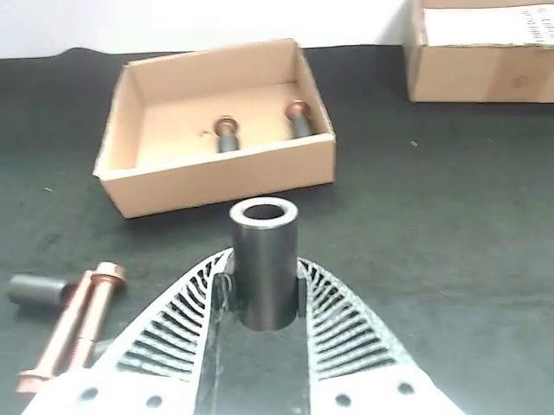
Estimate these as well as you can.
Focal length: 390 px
Depth reading at the spot at pixel (153, 258)?
A: 568 mm B: 274 mm C: 64 mm D: 132 mm
Answer: B: 274 mm
What distance is the spot at pixel (305, 200) from the camera at?
A: 150 mm B: 295 mm C: 76 mm
Answer: B: 295 mm
Give me the depth of the spot at pixel (300, 379).
A: 388 mm B: 737 mm C: 205 mm D: 108 mm
Answer: C: 205 mm
How far apart are the spot at pixel (419, 200) and the spot at pixel (398, 175) in real space, point to point?
A: 56 mm B: 7 mm C: 28 mm D: 14 mm
Answer: C: 28 mm
camera to the spot at pixel (419, 200) distance pls
A: 281 mm B: 174 mm
Answer: A: 281 mm
Need depth of the spot at pixel (129, 114) from the camera.
A: 177 mm B: 355 mm
Answer: B: 355 mm
